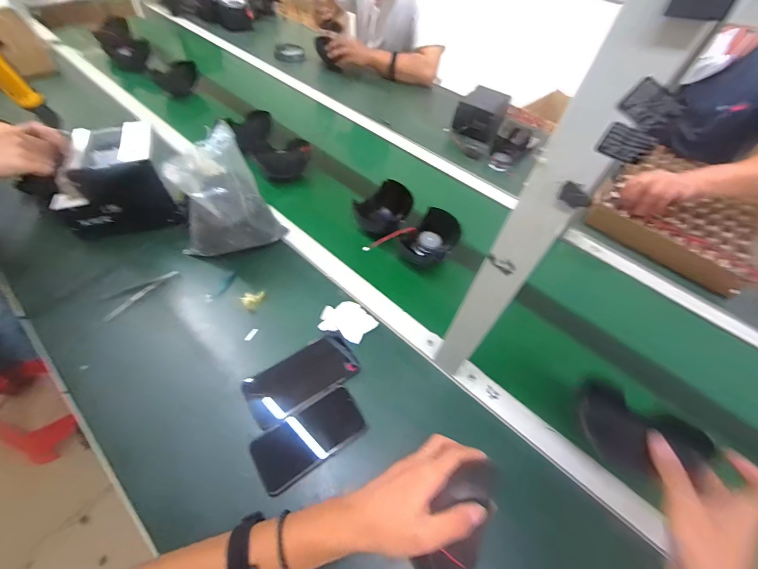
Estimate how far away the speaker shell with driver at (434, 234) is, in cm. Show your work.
Edges: (452, 215), (409, 265)
Actual span across the line of sight ≈ 13.2 cm
Apparent span = √((452 − 409)² + (265 − 215)²) = 66 px
Focal length ≈ 320 px
Distance = focal length × actual span / apparent span = 320 × 13.2 / 66 = 64.0 cm
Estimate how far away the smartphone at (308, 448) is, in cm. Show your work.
Edges: (257, 472), (359, 409)
Actual span across the line of sight ≈ 16.1 cm
Apparent span = √((359 − 257)² + (472 − 409)²) = 120 px
Distance = focal length × actual span / apparent span = 320 × 16.1 / 120 = 42.9 cm
